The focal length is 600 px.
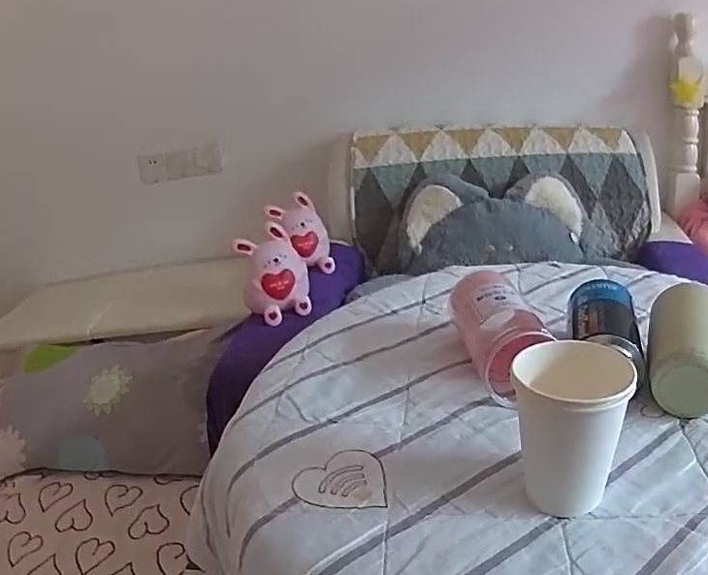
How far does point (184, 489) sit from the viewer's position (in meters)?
1.043

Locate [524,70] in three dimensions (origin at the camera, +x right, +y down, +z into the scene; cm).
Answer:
(39.4, -54.5, 135.2)

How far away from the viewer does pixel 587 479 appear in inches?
12.44

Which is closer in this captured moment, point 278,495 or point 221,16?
point 278,495

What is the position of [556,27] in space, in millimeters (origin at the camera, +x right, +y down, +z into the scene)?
(461, -650, 1294)

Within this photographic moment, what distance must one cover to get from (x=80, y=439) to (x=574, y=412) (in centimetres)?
110.7

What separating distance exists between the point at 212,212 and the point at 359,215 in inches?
19.90

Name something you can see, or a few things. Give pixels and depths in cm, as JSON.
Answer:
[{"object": "table", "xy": [411, 562], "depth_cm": 31.1}, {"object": "cup", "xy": [573, 427], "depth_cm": 29.9}]

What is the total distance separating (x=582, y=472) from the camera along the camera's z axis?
31.3 centimetres

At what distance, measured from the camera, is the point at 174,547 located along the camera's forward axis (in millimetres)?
906

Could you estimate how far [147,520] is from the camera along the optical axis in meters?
0.976

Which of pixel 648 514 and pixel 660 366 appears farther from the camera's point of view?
pixel 660 366

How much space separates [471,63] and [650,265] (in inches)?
25.37

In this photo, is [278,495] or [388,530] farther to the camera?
[278,495]

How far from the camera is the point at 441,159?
1.303 meters

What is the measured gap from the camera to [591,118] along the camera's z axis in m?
1.361

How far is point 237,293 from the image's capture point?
4.685 ft

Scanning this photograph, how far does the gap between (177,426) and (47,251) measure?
40.45 inches
